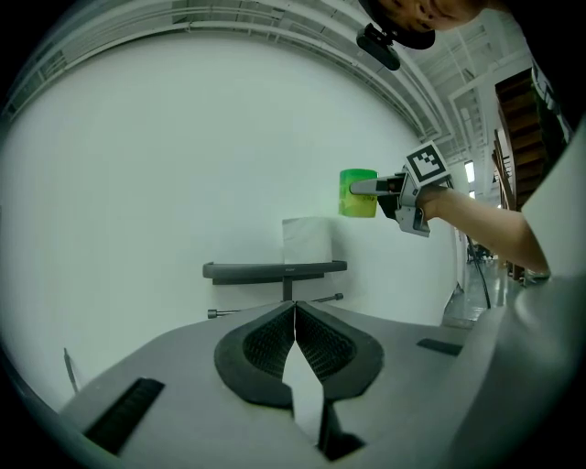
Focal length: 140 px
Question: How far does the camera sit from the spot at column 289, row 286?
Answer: 24.7 centimeters or so.

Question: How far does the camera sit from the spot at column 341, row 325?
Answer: 6.7 centimeters or so.

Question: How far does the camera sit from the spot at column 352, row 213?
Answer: 28.1 centimeters or so.

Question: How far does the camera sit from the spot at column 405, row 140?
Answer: 88.7 centimeters or so.

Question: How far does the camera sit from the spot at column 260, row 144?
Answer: 34.6 centimeters or so.

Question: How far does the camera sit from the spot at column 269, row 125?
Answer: 36.6 centimeters or so.

